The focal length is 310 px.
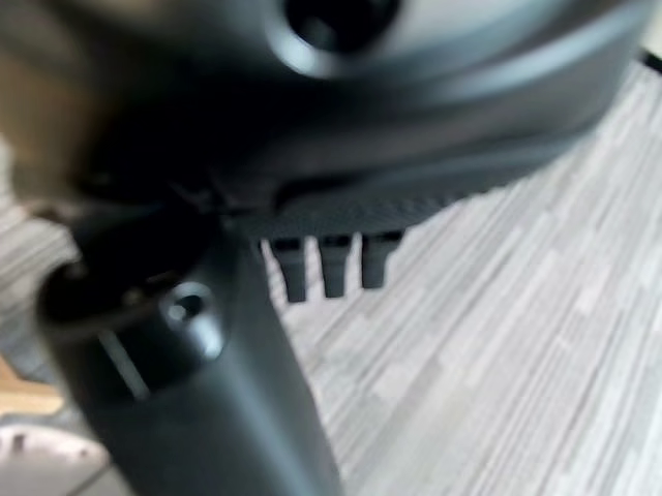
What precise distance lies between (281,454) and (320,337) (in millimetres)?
479

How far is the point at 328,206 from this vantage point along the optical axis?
2.51 inches

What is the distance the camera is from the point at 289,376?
7.6 cm

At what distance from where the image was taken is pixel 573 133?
5.5cm

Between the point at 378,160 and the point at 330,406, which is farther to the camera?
the point at 330,406

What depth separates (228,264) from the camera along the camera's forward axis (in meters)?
0.063

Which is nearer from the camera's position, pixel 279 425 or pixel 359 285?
pixel 279 425

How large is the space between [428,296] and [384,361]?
5.80 inches

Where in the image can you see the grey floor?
[498, 341]

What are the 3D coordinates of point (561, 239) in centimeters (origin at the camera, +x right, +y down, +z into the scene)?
(49.1, -4.2, 66.3)

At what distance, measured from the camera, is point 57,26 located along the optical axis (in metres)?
0.038

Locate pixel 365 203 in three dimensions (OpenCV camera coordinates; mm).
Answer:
(7, -12, 64)

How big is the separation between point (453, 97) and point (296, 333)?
518 millimetres

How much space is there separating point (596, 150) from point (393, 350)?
73.2cm

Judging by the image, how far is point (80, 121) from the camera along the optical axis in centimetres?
4.7

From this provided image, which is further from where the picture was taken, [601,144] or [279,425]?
[601,144]

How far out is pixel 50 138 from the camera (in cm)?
4.9

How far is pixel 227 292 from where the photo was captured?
6.1cm
